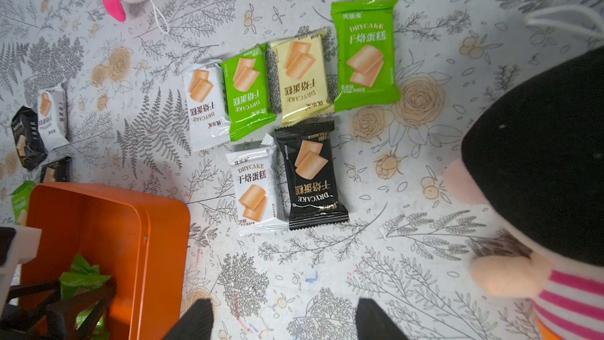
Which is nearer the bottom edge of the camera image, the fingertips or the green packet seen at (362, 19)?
the fingertips
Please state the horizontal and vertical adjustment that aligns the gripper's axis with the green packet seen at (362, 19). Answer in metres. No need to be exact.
0.06 to the right, 0.12 up
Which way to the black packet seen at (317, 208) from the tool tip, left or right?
right
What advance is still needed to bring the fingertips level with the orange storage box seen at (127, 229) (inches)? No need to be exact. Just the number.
7
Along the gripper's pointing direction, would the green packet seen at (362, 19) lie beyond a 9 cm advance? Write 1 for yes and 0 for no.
1
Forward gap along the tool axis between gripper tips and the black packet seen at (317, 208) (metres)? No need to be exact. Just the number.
0.10
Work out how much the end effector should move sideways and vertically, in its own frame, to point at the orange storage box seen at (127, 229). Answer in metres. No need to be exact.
0.20 to the left, 0.09 down
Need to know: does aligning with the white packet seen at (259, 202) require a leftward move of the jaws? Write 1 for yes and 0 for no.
1
